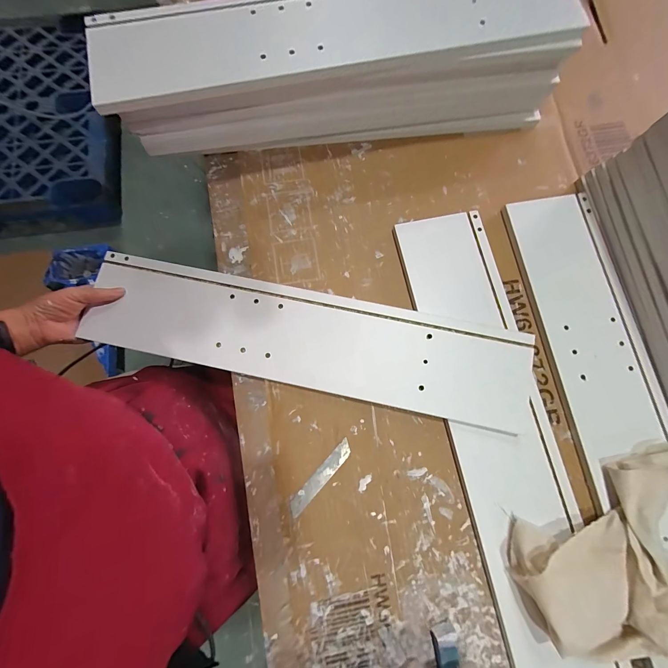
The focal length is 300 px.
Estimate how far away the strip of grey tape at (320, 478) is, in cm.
35.7
